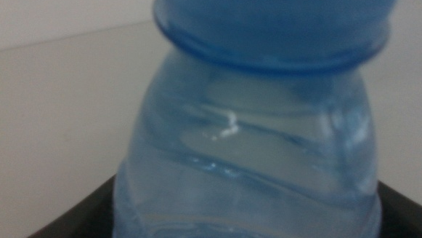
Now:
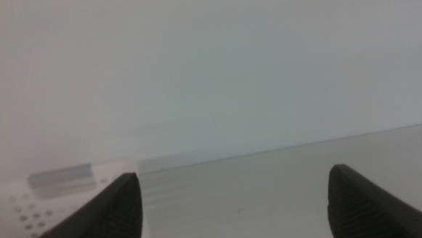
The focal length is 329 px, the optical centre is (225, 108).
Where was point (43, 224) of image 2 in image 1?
out of view
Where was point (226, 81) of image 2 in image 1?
out of view
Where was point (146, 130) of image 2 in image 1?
out of view
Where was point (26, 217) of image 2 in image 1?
out of view
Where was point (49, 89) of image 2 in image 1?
out of view
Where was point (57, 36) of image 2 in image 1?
out of view
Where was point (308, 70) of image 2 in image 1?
out of view
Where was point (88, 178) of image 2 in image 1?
out of view
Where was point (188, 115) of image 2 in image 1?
out of view
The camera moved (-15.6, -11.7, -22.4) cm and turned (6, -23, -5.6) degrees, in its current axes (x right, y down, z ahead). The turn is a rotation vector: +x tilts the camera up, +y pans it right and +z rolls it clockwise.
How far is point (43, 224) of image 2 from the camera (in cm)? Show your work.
Match in image 1: out of view, so can't triangulate
Estimated depth ≈ 42.1 cm
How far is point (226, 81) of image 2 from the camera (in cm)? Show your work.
Match in image 1: out of view, so can't triangulate
Estimated depth ≈ 51.5 cm
